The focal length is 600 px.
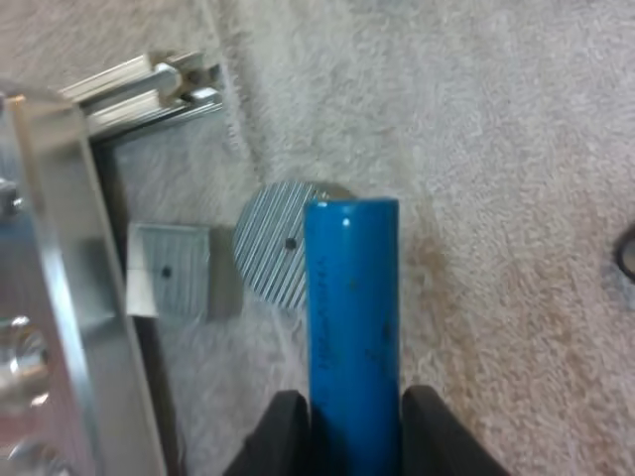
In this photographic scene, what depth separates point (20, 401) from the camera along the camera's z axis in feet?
0.815

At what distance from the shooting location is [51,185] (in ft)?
0.796

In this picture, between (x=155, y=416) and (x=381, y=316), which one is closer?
(x=381, y=316)

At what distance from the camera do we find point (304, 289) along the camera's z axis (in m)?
0.227

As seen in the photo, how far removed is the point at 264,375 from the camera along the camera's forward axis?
10.53 inches

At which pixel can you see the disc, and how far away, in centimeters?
(273, 255), 23.0 centimeters

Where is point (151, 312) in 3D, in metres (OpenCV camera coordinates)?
(-0.074, 0.027, 0.253)

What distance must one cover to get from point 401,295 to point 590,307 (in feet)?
0.225

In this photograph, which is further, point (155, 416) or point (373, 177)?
point (155, 416)

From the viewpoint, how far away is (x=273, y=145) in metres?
0.256

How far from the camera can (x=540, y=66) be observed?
0.214 meters

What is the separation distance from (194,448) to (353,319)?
0.218m

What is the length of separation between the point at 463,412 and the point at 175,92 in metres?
0.173

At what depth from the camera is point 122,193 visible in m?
0.288

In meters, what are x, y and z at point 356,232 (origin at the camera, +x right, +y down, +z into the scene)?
(0.004, -0.003, 0.094)

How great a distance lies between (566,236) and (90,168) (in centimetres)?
19.5

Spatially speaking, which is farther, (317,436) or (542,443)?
(542,443)

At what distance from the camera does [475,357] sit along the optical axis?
23.2 centimetres
